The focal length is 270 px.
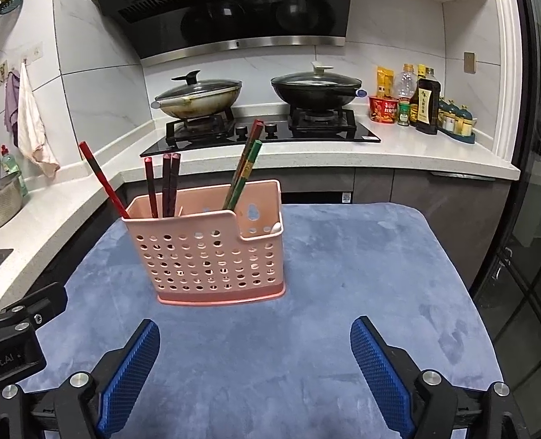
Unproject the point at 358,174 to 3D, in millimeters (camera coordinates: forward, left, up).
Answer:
(738, -247, 129)

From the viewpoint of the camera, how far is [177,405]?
23.4cm

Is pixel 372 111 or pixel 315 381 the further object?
pixel 372 111

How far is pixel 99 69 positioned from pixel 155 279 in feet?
2.932

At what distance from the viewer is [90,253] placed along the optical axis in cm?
48.0

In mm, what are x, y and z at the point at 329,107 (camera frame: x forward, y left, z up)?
(869, -202, 385)

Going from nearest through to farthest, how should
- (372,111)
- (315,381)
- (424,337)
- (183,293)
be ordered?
1. (315,381)
2. (424,337)
3. (183,293)
4. (372,111)

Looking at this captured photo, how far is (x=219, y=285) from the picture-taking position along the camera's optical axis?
0.343 metres

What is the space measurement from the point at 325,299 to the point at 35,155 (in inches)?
35.68

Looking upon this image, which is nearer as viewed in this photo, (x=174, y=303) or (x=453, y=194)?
(x=174, y=303)

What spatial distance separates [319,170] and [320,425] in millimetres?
627

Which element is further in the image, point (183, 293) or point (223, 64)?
point (223, 64)

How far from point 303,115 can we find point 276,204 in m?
0.706

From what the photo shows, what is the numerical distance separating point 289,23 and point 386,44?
0.460 m

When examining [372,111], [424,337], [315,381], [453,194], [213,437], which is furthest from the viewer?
[372,111]

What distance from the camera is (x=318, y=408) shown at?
0.229 metres

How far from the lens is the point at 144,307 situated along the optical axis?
0.358 metres

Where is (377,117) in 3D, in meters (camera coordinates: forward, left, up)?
(1.032, -0.444, 0.433)

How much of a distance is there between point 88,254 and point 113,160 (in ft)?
1.639

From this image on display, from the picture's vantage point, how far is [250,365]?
279 millimetres

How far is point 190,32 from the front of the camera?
0.911m

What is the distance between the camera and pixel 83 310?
1.148ft

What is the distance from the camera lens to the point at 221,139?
0.861 meters
